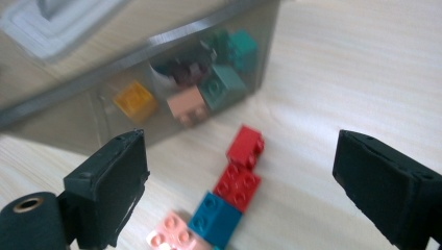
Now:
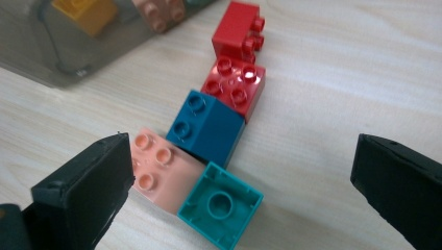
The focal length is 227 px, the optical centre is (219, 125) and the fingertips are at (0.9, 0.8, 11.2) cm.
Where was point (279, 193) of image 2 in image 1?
out of view
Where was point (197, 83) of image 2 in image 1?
[211, 173]
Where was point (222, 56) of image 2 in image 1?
[232, 164]
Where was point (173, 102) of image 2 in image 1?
[193, 187]
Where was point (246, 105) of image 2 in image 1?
[244, 203]
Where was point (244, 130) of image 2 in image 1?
[242, 219]
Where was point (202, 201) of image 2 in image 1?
out of view
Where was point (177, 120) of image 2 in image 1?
[196, 215]
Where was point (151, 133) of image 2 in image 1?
[176, 216]
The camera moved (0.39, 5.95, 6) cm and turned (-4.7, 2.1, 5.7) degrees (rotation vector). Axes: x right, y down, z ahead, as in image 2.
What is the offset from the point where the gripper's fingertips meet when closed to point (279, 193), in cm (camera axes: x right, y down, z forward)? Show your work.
In image 1: out of view, so can't triangulate
Depth by eye ~ 13.0 cm
Right of the camera = (x - centre x) * depth / focal length = (279 - 219) * 13.0 / 227 = 3.4 cm
Down from the camera = (y - centre y) * depth / focal length = (193 - 125) * 13.0 / 227 = 3.9 cm
From the fingertips = (right, down, depth) - fingertips = (3.4, 3.9, 13.0) - (0.9, 0.8, 11.2) = (2.5, 3.1, 1.8) cm
Would the fingertips close on that exact spot? no
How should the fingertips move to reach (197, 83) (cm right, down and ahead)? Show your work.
In image 1: (211, 173)
Lens distortion: small
With the camera's turn undone = (211, 173) rotated by (4.7, -2.1, -5.7) degrees = (207, 155)
Parallax in y = 155 - 83 = 72 px
Pixels from centre = 155 - 125 = 30 px
Depth = (focal length * move down - pixels from centre * move ahead) / parallax = (227 * 5.95 - 30 * 6) / 72 = (1350.65 - 180) / 72 = 1170.65 / 72 = 16.3 cm
Right of the camera = (x - centre x) * depth / focal length = (197 - 219) * 16.3 / 227 = -1.6 cm
Down from the camera = (y - centre y) * depth / focal length = (83 - 125) * 16.3 / 227 = -3.0 cm
From the fingertips = (right, down, depth) - fingertips = (-1.6, -3.0, 16.3) - (0.9, 0.8, 11.2) = (-2.5, -3.8, 5.1) cm
Would the fingertips close on that exact spot? no
